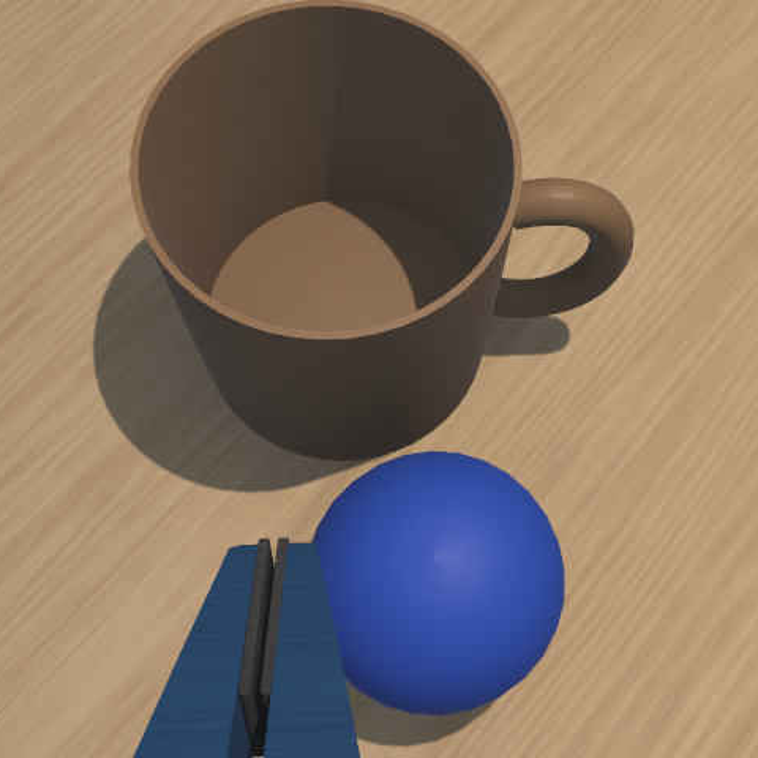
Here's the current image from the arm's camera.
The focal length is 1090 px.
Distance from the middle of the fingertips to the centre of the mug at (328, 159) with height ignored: 9 cm
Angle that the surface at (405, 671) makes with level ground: 50 deg
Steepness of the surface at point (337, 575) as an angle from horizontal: 49 deg
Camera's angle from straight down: 20 deg
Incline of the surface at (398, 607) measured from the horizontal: 24 deg
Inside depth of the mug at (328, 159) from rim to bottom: 8 cm
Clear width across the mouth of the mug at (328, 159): 7 cm
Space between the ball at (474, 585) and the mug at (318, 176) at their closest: 1 cm
